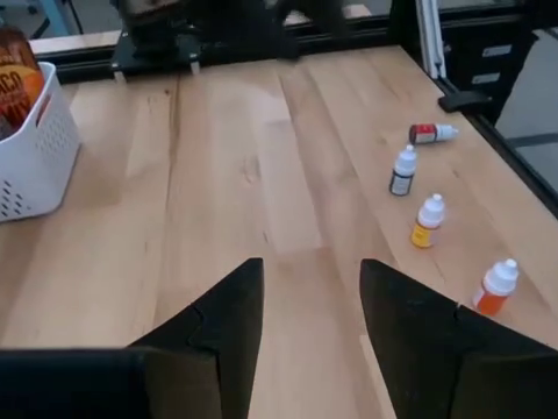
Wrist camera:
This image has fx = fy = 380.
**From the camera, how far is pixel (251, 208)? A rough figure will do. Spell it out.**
fourteen inches

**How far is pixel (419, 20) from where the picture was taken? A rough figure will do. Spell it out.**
twenty inches

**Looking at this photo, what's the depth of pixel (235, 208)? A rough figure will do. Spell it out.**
fourteen inches

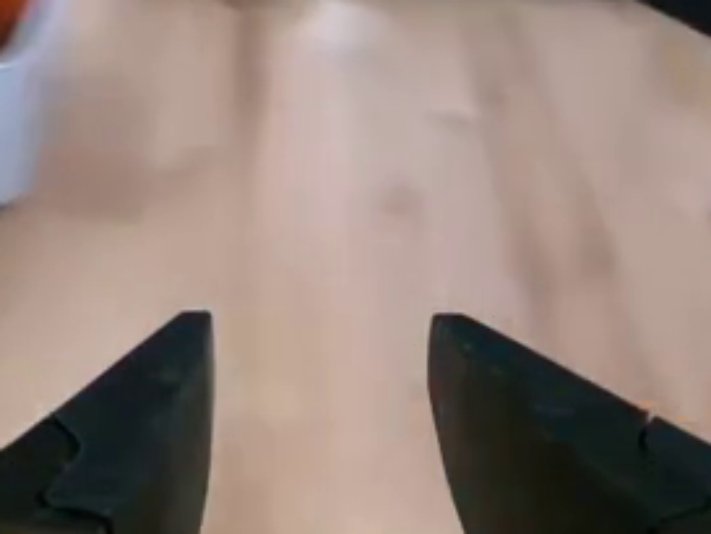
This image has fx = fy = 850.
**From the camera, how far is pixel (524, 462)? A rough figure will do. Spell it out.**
three inches

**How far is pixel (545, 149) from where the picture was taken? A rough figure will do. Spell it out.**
nineteen inches

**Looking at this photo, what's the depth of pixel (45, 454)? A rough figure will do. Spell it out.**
three inches

